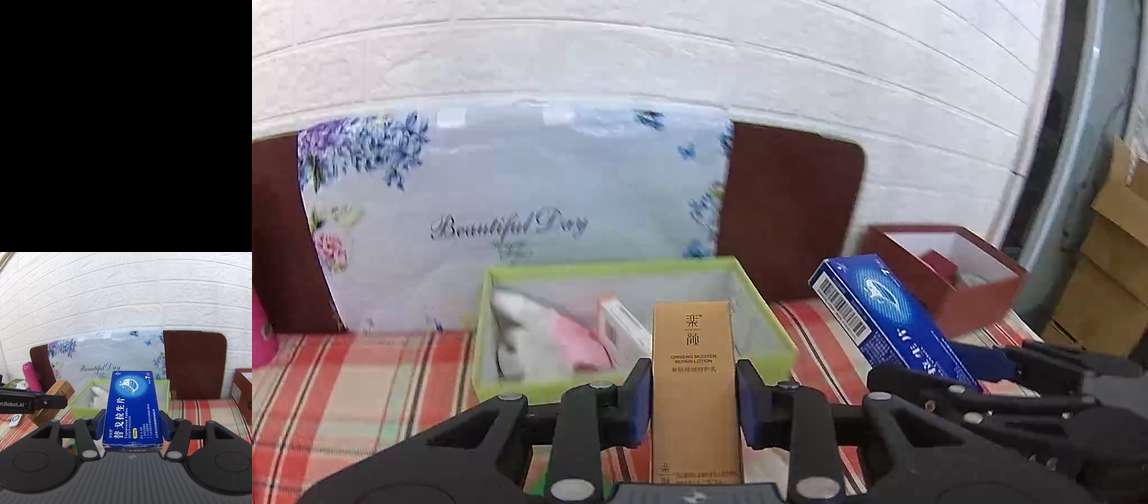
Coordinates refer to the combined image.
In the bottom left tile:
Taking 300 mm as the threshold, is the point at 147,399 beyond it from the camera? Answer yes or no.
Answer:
No.
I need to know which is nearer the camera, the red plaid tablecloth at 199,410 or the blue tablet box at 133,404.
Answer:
The blue tablet box.
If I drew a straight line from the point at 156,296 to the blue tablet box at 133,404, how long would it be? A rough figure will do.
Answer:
39 cm.
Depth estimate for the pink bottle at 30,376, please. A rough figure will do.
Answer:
59 cm.
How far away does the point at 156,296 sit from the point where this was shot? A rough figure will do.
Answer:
40 cm.
